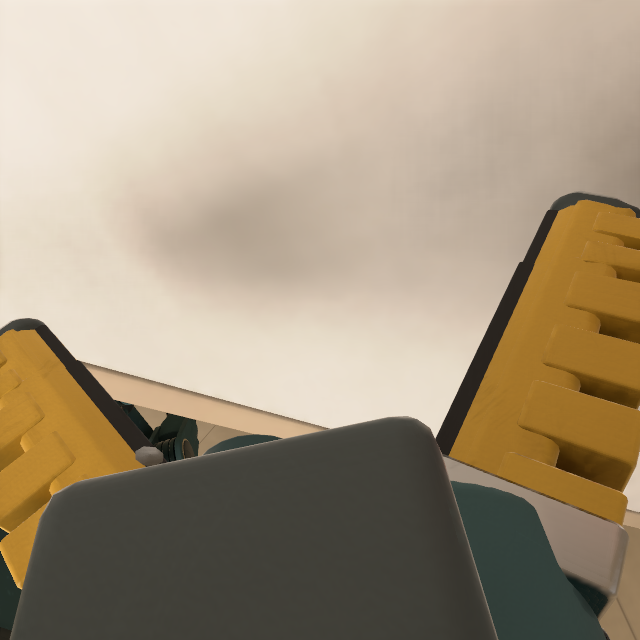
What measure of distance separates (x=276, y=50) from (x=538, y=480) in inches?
4.13

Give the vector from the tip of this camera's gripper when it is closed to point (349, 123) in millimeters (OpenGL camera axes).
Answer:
(12, 46, -8)

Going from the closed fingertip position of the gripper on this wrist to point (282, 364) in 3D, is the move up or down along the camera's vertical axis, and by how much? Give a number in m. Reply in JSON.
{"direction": "down", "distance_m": 0.021}

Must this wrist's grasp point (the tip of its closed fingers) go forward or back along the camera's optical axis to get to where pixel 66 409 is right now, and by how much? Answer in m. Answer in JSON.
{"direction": "back", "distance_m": 0.031}

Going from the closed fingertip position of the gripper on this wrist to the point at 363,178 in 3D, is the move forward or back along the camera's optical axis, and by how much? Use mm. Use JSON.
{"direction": "forward", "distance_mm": 20}

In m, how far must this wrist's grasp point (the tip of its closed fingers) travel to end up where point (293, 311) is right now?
0.055

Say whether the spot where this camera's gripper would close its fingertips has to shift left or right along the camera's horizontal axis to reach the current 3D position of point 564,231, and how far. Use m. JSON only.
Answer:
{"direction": "right", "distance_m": 0.053}

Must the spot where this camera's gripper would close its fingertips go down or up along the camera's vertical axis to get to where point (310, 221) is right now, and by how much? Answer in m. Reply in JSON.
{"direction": "up", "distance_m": 0.025}

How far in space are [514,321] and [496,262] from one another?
0.295ft

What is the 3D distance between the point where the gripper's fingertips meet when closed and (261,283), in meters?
0.046

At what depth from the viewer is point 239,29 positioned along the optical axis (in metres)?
0.119

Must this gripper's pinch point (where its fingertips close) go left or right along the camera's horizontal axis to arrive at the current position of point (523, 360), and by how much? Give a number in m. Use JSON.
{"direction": "right", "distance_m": 0.038}

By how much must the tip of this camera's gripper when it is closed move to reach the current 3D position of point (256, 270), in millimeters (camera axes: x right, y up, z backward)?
(-15, 12, -39)

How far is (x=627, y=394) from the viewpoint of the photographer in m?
0.081

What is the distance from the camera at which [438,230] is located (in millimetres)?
166

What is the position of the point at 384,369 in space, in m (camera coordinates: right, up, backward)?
(0.026, -0.020, -0.214)

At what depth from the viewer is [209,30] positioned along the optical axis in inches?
4.66

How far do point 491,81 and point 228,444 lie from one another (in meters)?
0.124

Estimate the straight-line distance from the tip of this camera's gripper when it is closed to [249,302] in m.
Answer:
0.052

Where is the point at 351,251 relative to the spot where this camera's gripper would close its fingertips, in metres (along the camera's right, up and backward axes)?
(0.014, 0.017, -0.038)
